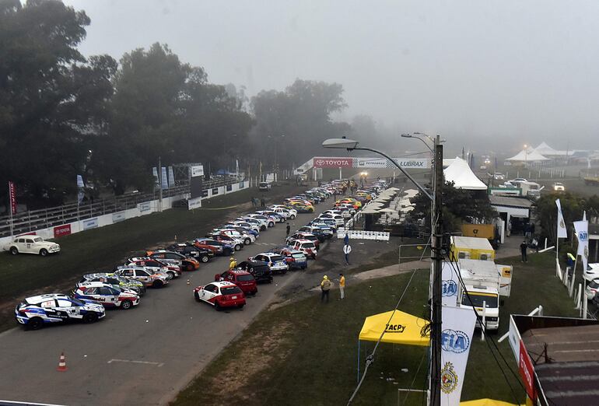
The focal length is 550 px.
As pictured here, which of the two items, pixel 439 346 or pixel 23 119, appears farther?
pixel 23 119

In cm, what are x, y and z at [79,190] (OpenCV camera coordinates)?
(-2029, -111, 5109)

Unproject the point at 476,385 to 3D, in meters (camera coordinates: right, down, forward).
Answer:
(5.36, 5.52, 16.75)

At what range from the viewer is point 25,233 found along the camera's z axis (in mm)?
39094

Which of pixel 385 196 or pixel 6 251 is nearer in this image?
pixel 6 251

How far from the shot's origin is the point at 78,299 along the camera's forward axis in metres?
24.8

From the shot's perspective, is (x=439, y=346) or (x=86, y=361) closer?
(x=439, y=346)

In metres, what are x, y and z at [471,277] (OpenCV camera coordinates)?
(7.14, 3.09, 23.03)

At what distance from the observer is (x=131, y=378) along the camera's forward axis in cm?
1744

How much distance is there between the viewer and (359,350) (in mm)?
17250

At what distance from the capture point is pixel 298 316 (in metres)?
24.4

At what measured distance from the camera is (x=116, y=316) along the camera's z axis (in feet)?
80.9

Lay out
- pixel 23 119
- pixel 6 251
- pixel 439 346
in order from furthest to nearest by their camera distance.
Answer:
pixel 23 119 > pixel 6 251 > pixel 439 346

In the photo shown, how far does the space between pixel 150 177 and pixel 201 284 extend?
33.4 metres

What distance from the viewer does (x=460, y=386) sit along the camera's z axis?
12.0 metres

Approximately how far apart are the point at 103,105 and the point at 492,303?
46.1 meters

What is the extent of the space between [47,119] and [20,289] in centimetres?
2817

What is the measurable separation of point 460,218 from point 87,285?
2804cm

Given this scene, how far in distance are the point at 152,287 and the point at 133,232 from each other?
1913cm

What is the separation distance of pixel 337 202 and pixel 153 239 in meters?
27.0

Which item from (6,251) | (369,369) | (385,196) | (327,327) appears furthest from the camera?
(385,196)

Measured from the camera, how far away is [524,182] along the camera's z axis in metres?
78.5

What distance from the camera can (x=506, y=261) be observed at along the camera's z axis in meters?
36.4
